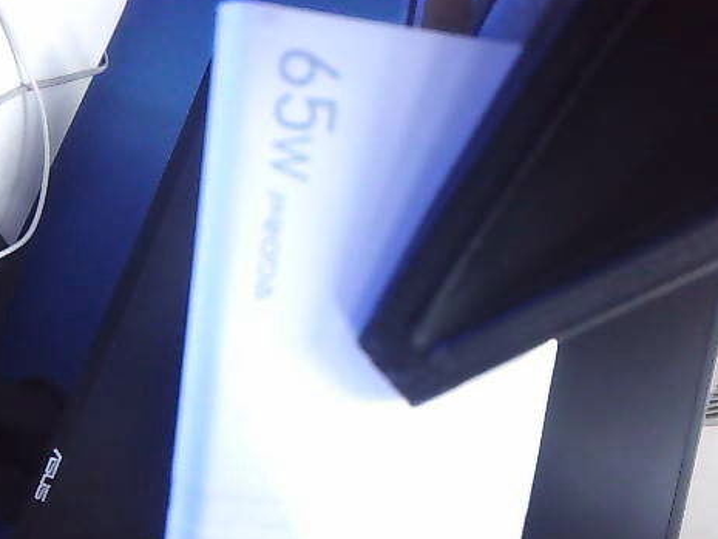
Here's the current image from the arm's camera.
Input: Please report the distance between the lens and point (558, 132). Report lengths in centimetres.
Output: Roughly 7.4 cm
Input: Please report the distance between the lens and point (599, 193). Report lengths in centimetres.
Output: Roughly 7.7 cm
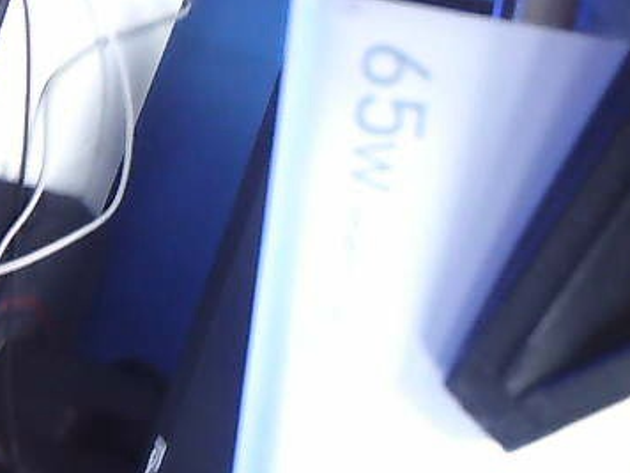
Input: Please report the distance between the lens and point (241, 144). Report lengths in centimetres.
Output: Roughly 65.8 cm
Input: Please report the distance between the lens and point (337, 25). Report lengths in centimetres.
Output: Roughly 8.1 cm
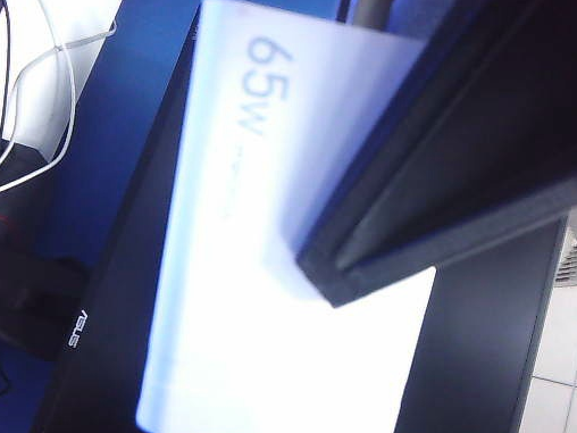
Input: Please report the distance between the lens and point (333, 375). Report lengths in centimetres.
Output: Roughly 9.5 cm
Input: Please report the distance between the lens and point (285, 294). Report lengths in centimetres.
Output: Roughly 9.0 cm
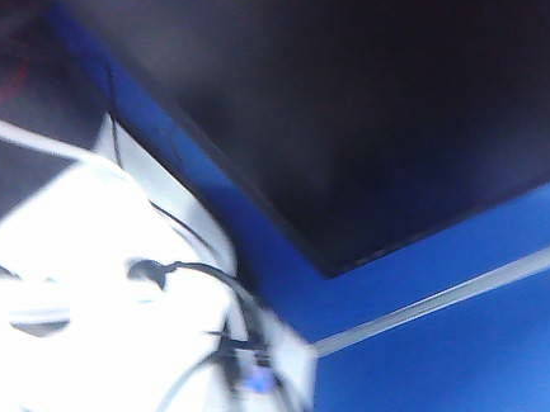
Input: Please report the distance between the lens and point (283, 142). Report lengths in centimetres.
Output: Roughly 39.7 cm
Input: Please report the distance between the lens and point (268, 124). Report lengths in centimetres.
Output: Roughly 39.0 cm
